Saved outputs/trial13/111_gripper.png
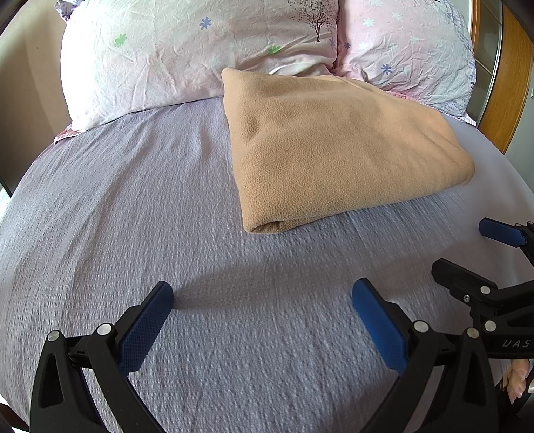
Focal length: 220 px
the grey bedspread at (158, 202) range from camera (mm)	162
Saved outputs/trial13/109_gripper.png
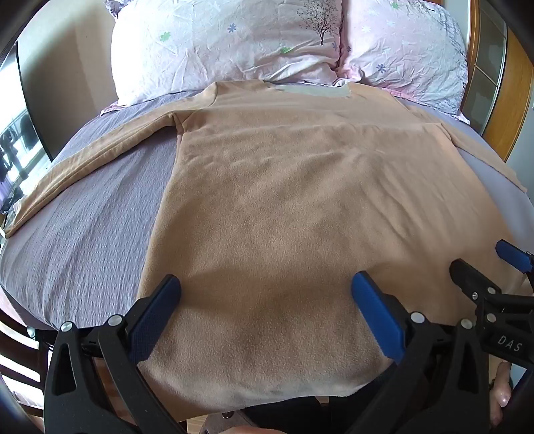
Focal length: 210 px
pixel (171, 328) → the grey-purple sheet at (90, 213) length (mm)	153
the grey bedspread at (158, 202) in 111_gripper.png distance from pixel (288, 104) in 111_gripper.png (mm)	136
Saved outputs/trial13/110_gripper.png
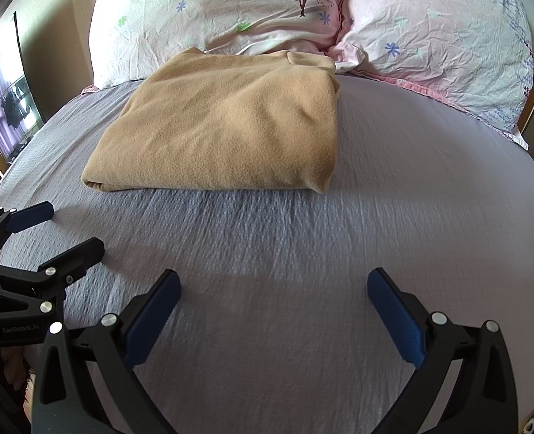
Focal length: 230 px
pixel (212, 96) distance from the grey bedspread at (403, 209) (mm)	165
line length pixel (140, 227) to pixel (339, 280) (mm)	134
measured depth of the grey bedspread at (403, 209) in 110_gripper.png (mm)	141
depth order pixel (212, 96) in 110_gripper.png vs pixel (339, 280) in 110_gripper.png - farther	pixel (212, 96) in 110_gripper.png
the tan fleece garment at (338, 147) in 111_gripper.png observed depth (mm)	139
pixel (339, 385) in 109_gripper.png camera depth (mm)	75
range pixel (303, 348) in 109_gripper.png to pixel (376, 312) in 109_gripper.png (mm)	41
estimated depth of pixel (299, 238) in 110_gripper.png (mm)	132
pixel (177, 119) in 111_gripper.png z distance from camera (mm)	266
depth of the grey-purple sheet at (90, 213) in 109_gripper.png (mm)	152
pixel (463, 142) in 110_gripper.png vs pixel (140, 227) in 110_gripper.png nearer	pixel (140, 227) in 110_gripper.png
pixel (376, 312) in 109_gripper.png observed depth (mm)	78
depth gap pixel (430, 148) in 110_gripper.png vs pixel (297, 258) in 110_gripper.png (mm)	66
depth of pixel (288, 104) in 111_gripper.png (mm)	165
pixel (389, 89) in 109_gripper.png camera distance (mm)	391
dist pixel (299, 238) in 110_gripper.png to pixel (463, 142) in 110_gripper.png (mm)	279
